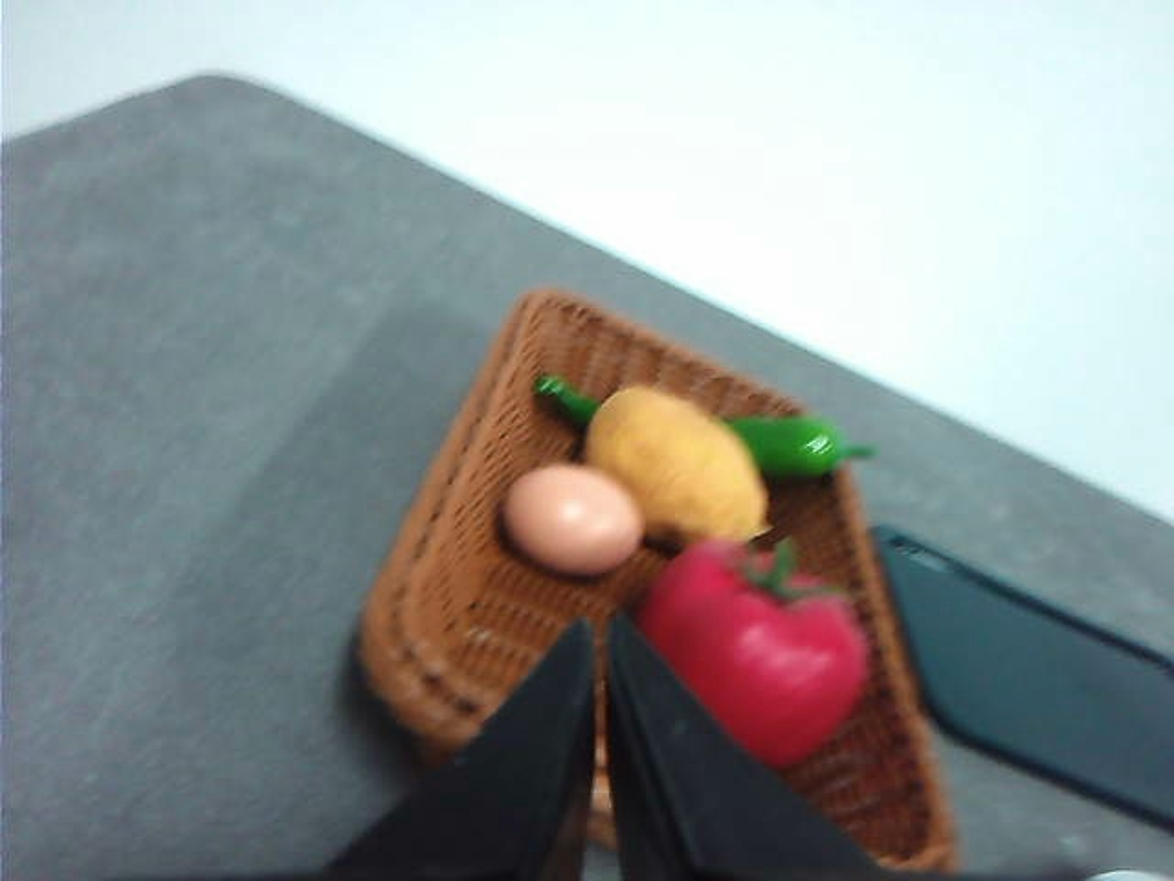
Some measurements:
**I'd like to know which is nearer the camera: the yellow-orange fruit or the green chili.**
yellow-orange fruit

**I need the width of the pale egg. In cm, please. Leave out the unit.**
5.9

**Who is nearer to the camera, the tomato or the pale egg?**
tomato

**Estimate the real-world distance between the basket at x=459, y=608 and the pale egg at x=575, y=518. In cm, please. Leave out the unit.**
5.7

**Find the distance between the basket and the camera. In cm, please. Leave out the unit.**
30.0

